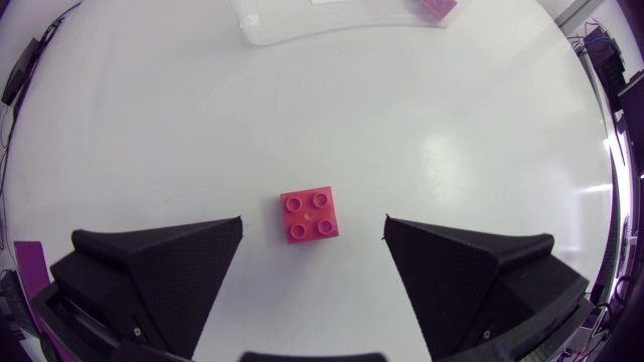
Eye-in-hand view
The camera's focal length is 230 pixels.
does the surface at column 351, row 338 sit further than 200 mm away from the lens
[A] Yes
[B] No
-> [B]
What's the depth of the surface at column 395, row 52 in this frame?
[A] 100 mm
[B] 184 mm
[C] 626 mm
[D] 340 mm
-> [B]
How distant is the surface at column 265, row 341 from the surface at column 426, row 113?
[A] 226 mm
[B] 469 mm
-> [A]
